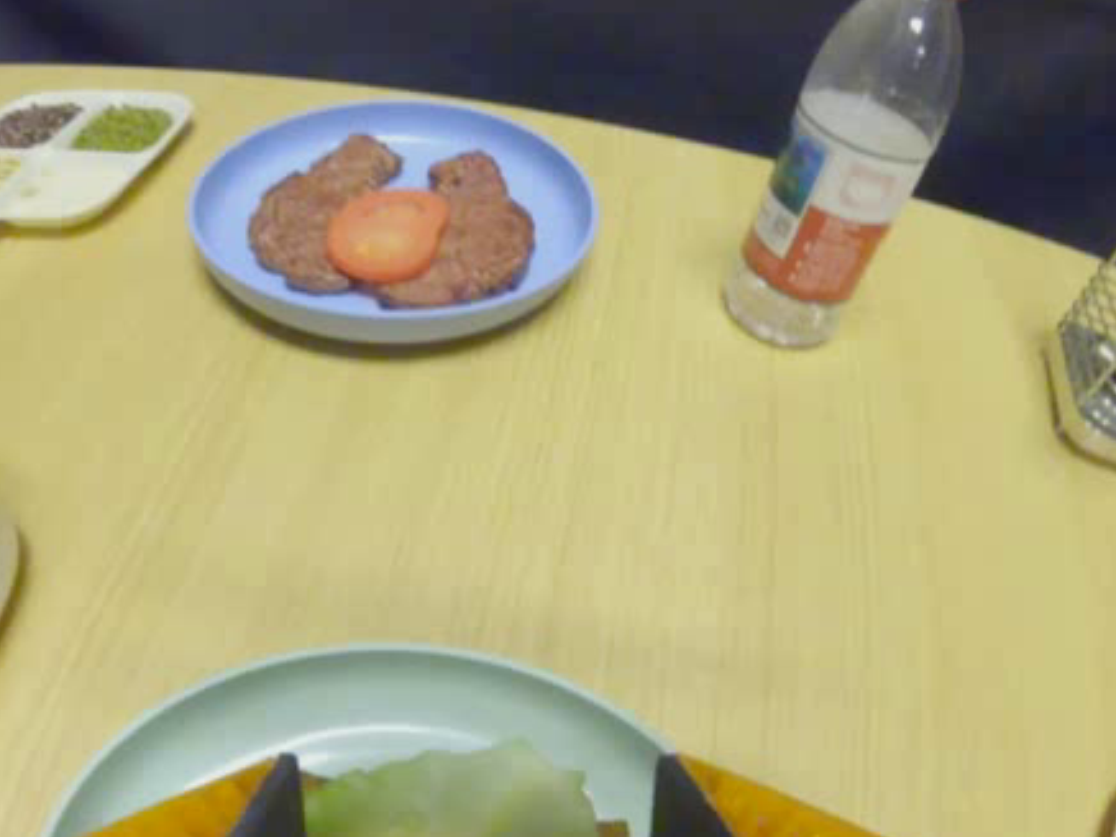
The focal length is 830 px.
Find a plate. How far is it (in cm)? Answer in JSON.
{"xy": [431, 129], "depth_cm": 47.4}
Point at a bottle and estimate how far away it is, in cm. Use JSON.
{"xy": [886, 65], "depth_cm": 27.4}
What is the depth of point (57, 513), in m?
0.287
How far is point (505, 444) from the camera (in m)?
0.340
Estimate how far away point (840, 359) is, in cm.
40.5
